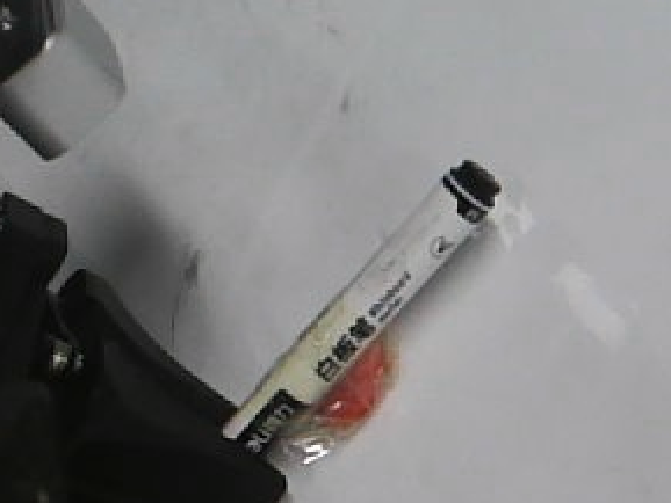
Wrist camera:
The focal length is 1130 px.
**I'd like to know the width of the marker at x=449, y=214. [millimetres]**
15mm.

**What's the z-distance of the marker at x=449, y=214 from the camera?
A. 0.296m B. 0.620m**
A.

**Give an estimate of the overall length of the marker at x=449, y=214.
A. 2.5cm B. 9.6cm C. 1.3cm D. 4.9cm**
B.

